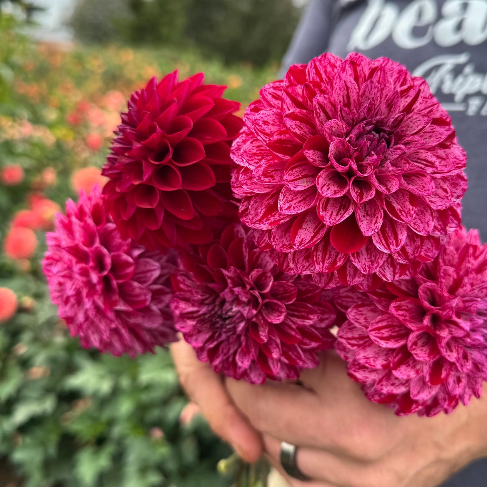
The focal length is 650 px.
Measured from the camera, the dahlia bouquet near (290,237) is 28 cm away.
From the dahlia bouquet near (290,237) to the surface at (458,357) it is 10 cm.
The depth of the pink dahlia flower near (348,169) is 27 cm.
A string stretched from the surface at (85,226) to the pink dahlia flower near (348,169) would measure 15 cm.
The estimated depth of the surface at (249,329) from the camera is 31 cm.
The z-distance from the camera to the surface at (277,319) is 30 cm.
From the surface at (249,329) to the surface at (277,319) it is 2 cm.
